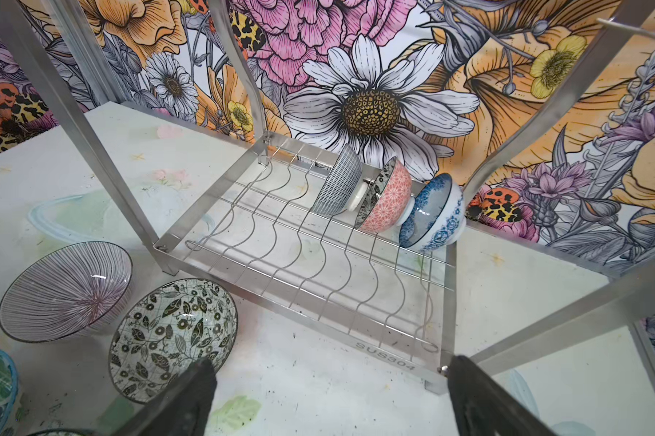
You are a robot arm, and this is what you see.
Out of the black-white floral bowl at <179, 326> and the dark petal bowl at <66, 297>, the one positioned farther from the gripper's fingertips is the dark petal bowl.
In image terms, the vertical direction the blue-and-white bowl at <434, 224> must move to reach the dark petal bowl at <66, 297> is down.
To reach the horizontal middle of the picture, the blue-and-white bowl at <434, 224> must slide left.
